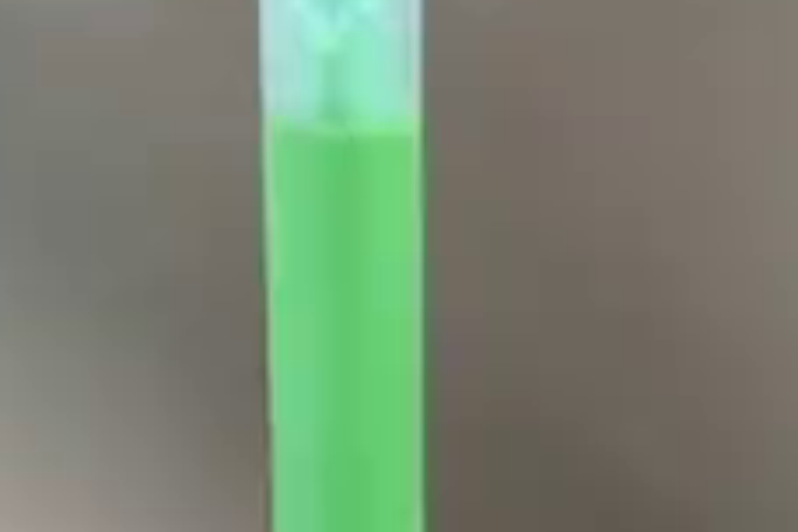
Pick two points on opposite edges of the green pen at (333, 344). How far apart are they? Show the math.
Actual size ≈ 1.4 cm
Endpoints: (270, 345), (420, 344)
Size in the image = sqrt((420 - 270)^2 + (345 - 344)^2) = 150 px
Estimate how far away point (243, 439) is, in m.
0.49
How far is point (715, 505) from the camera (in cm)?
48.0
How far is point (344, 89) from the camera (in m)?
0.12
